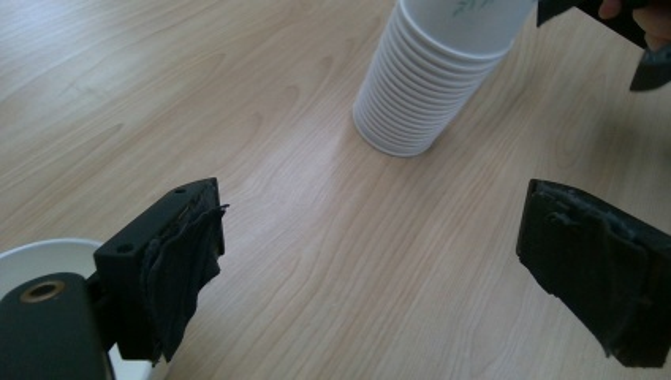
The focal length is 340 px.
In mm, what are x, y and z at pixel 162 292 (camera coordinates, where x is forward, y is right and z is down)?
(64, -33, 19)

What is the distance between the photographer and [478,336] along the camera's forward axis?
0.729ft

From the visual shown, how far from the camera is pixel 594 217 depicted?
0.069 metres

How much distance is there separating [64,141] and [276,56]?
167 mm

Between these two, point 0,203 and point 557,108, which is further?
point 557,108

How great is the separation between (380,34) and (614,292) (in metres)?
0.322

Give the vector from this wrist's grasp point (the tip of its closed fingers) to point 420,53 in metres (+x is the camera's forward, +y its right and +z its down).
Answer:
(0.081, 0.038, -0.079)

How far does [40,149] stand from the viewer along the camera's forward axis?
0.215m

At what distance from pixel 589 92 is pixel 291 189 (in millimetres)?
346

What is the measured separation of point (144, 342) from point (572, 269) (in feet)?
0.286

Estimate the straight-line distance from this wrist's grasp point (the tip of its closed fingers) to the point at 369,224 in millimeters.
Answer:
132

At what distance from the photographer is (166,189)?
0.728 ft

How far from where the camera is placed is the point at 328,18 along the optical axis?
331 mm

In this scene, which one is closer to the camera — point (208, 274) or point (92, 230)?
point (208, 274)

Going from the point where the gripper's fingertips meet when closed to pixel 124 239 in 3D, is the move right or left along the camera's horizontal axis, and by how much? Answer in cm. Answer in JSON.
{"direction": "left", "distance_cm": 4.9}

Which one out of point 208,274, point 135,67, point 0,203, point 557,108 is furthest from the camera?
point 557,108

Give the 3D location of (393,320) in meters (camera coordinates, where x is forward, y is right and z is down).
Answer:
(0.215, 0.036, 0.082)

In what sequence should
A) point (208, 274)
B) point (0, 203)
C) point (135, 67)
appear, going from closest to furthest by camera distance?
point (208, 274), point (0, 203), point (135, 67)

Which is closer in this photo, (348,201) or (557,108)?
(348,201)

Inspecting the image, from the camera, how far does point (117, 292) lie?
2.36 inches

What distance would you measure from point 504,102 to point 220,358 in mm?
321

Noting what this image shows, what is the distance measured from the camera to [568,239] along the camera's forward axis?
0.242ft

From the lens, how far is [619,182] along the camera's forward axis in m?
0.316

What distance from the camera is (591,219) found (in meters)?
0.069

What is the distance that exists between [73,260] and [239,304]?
0.095m

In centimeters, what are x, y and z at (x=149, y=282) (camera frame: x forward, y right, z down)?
(6.1, -3.3, 1.6)

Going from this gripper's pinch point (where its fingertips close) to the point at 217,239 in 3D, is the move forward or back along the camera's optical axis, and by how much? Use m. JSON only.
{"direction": "back", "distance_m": 0.025}
